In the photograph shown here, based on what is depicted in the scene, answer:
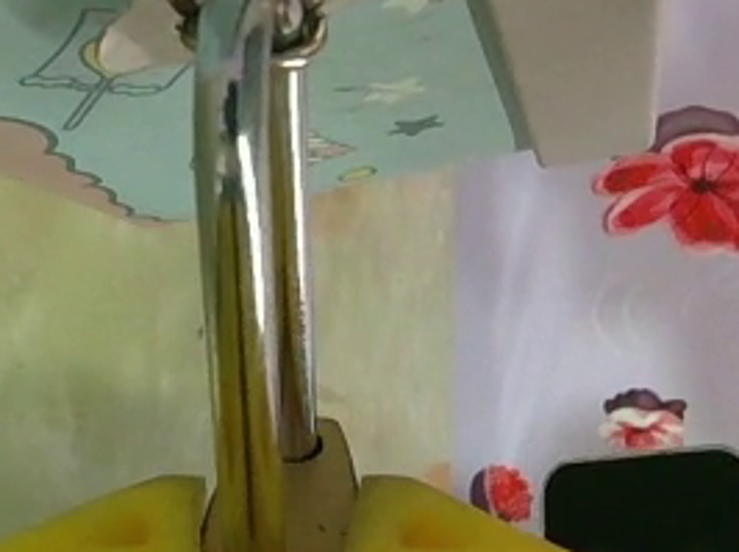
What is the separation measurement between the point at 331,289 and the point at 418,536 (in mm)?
273

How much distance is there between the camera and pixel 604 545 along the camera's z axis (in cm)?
20.2

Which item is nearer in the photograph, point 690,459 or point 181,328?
point 690,459

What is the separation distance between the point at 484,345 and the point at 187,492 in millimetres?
571

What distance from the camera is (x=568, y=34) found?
0.11 m

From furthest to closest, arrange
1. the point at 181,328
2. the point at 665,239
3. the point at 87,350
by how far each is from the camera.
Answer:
the point at 665,239 → the point at 181,328 → the point at 87,350

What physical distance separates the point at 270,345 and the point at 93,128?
0.08 metres

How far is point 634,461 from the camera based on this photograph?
0.667ft

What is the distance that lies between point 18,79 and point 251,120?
6.2 centimetres

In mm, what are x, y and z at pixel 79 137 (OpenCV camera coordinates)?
(-39, -19, 144)

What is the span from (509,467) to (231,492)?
574 millimetres

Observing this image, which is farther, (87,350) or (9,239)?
(87,350)

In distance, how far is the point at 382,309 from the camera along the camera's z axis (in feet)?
1.38

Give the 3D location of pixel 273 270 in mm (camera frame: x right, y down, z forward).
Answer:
(-6, 0, 71)

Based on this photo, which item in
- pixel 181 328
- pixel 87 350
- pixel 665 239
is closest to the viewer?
pixel 87 350

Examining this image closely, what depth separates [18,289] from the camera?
0.17 m

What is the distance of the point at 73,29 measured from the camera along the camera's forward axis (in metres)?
0.11

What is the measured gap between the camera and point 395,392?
17.50 inches

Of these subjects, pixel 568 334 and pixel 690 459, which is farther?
pixel 568 334

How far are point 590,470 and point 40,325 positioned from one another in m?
0.10

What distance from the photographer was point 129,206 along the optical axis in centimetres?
19.0

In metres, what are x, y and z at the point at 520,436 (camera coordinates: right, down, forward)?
(0.083, 0.087, 0.635)

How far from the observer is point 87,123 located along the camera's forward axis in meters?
0.14
